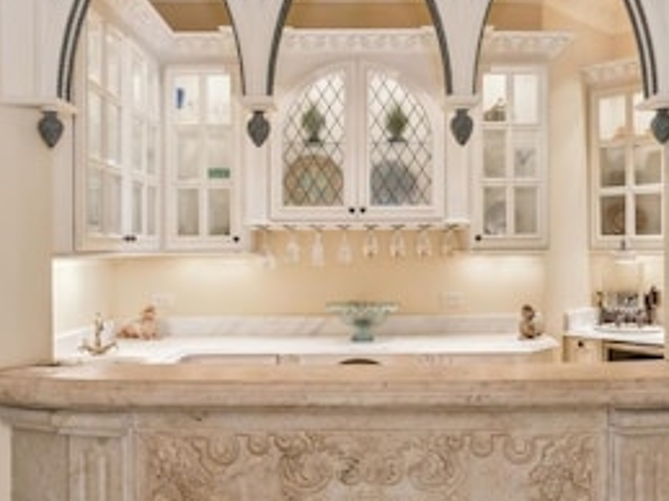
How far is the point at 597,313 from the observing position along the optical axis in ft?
14.6

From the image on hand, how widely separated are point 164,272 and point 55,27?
8.16 feet

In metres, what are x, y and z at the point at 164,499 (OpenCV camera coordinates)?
(-0.47, 0.69, 1.86)

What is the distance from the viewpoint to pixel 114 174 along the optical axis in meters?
3.43

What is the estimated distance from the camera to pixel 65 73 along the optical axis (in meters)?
2.02

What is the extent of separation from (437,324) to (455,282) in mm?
295

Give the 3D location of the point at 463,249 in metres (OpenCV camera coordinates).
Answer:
(0.82, -0.01, 4.08)

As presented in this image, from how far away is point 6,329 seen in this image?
202 cm

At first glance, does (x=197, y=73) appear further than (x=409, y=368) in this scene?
Yes

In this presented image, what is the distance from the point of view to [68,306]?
3.68 m

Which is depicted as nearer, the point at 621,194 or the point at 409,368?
the point at 409,368

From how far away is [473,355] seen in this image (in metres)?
3.75

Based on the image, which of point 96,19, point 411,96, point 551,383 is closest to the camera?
point 551,383

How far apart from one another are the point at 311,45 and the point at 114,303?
2.04 metres

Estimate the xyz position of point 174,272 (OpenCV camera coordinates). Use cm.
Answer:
(-102, 14, 435)

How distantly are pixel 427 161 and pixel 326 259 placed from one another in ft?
3.04

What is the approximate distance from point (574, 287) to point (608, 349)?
463mm

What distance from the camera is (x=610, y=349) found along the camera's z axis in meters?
4.04

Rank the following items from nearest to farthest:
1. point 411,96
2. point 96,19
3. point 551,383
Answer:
point 551,383 < point 96,19 < point 411,96

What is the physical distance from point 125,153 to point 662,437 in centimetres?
286

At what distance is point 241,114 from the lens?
4049 mm

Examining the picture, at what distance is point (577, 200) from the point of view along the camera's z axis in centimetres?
429
